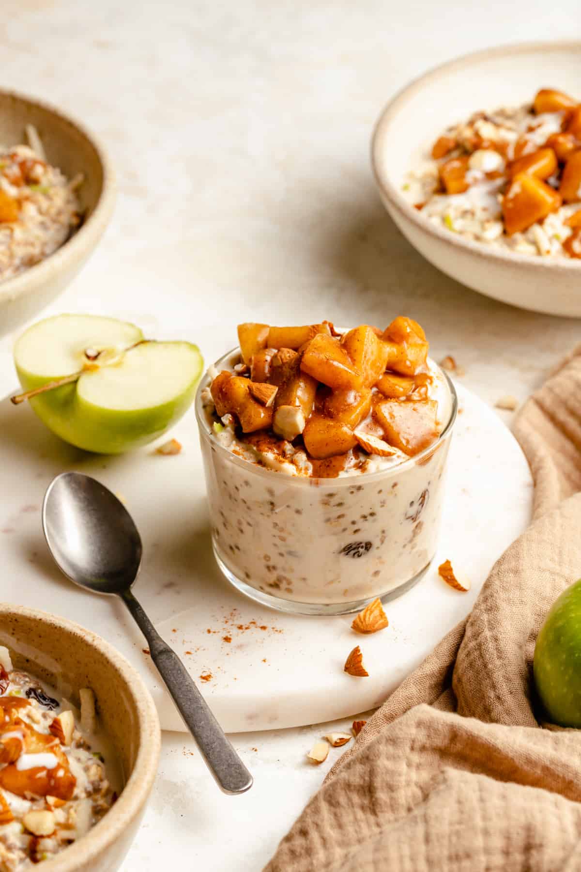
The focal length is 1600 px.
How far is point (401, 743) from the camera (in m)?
0.523
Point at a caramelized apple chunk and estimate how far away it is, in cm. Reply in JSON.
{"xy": [407, 423], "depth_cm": 56.6}
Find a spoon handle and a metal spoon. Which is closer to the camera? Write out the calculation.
Spoon handle: pixel (192, 707), depth: about 54.8 cm
Metal spoon: pixel (113, 569), depth: about 61.0 cm
Compare the depths: 54.8 < 61.0
Closer: spoon handle
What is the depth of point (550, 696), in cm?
54.0
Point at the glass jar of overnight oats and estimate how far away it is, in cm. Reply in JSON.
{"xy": [321, 514], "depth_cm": 55.9}
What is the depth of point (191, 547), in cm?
63.0
